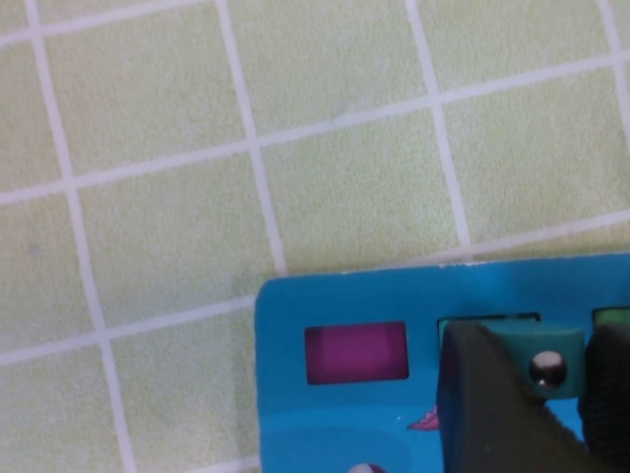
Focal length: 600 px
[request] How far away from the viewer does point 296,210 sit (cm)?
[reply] Looks like 15.4 cm.
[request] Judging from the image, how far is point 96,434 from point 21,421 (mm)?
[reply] roughly 19 mm
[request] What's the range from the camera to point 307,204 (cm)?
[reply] Roughly 15.4 cm.
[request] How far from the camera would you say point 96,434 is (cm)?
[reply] 15.1 cm from the camera.
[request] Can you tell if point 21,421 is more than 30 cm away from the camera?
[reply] nope
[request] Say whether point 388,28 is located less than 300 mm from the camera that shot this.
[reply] yep
